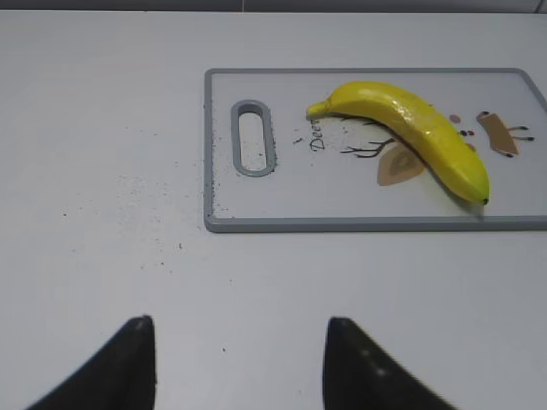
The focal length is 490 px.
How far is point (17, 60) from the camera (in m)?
0.587
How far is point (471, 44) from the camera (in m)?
0.592
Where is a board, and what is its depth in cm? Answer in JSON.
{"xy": [333, 173], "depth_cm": 45.8}
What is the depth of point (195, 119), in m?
0.514
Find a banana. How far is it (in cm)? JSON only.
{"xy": [393, 106], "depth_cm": 47.3}
